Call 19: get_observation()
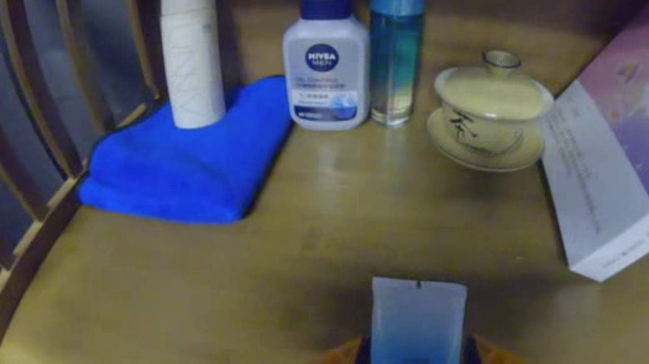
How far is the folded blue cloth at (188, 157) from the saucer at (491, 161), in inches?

Somewhere around 8.1 in.

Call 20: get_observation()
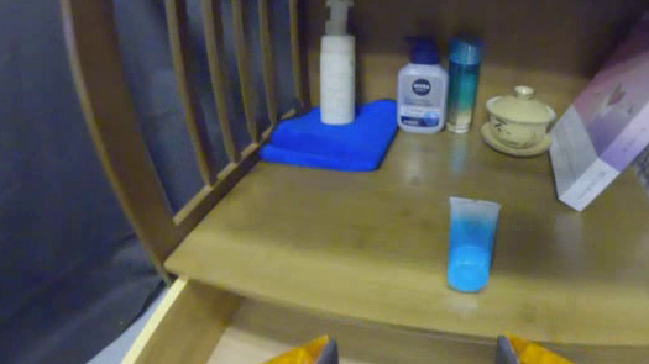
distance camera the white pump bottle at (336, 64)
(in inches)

Somewhere near 18.5 in.

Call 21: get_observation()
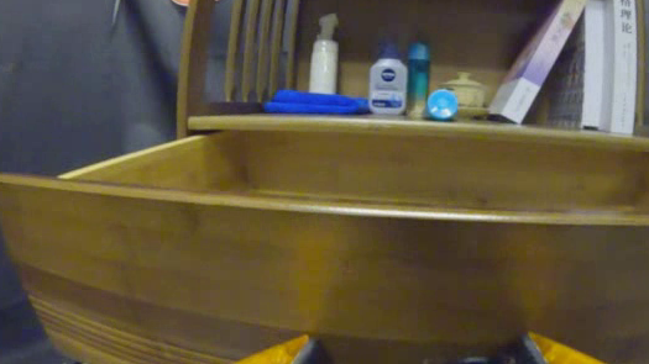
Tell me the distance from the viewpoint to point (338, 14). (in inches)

Maybe 26.1 in.

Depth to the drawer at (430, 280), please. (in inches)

The depth is 5.2 in.

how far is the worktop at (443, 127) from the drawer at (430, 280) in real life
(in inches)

It comes to 9.2 in.

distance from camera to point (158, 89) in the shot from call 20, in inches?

41.4 in from the camera.

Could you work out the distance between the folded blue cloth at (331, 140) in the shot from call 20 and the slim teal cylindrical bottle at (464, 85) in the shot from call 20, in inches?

Roughly 7.0 in.

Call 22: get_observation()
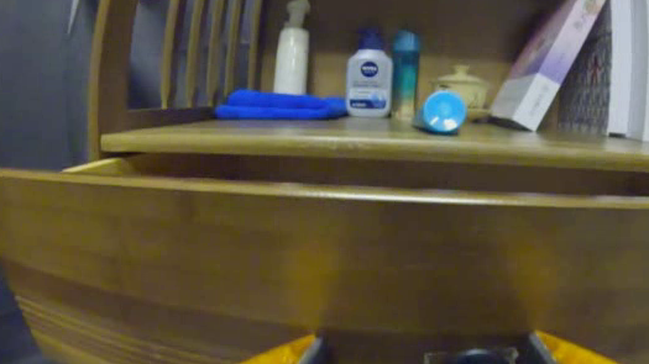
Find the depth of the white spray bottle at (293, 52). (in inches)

About 20.6 in.

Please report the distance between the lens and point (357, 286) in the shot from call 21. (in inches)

Maybe 5.4 in.

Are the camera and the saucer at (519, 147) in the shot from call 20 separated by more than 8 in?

Yes

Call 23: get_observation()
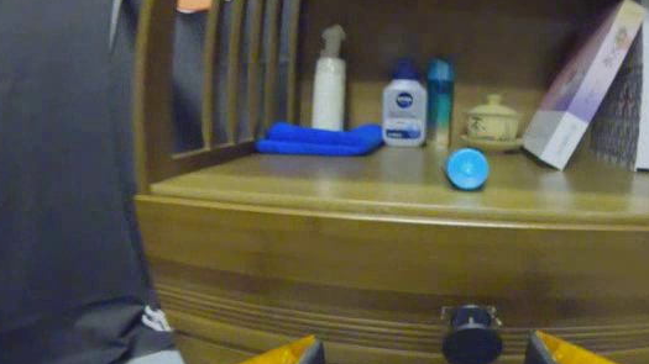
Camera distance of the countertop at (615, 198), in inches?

It's 9.7 in away.

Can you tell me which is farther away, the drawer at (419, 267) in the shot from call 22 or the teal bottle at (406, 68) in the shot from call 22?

The farther one is the teal bottle.

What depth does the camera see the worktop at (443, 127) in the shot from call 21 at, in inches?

13.1 in or so.

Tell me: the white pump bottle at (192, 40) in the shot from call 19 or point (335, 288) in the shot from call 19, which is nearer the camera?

Point (335, 288) in the shot from call 19 is closer to the camera.

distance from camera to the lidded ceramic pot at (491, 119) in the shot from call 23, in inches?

Roughly 18.2 in from the viewpoint.

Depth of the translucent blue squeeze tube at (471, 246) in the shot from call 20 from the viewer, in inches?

It's about 10.7 in away.

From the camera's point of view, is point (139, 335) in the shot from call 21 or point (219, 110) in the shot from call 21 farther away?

Point (219, 110) in the shot from call 21 is farther.

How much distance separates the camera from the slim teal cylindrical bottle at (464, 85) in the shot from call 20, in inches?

The depth is 17.7 in.

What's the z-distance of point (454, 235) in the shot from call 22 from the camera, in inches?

Roughly 4.9 in.

